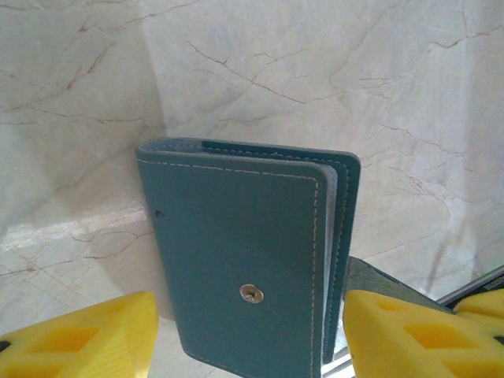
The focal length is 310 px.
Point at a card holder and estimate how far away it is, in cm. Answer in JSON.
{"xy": [253, 220], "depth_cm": 9.7}
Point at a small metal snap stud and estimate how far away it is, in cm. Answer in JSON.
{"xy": [249, 291], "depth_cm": 11.3}
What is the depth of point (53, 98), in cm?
10.1
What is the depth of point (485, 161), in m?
0.255
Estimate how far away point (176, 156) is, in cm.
9.7
